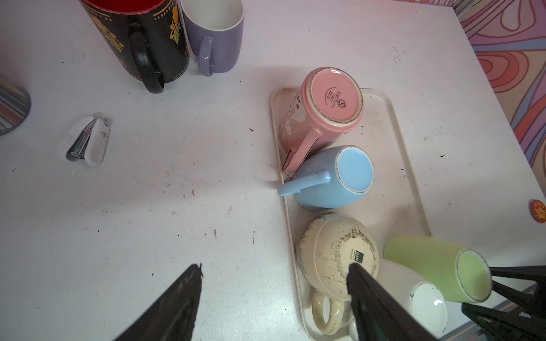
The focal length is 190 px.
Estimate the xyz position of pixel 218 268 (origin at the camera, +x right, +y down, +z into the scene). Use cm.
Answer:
(-7.9, 13.1, 26.5)

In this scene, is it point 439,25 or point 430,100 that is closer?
point 430,100

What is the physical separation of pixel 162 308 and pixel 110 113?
0.32 meters

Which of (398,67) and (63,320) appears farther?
(398,67)

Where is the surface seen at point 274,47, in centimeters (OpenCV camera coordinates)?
(0.0, -22.5, 38.3)

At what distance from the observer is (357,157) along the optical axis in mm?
237

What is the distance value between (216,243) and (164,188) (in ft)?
0.34

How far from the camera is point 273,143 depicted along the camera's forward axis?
0.33m

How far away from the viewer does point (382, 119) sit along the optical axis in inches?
15.82

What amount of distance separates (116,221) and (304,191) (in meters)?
0.25

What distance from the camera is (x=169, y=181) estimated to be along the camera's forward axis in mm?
277

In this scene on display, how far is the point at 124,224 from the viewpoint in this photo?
252 mm

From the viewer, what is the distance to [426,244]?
0.29 metres

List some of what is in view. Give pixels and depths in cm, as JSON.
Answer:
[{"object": "stapler", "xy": [86, 141], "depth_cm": 24.4}]

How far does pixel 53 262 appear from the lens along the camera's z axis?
22.6 centimetres

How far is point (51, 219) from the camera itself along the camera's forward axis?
0.771ft

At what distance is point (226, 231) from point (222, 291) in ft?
0.24

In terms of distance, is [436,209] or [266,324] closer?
[266,324]
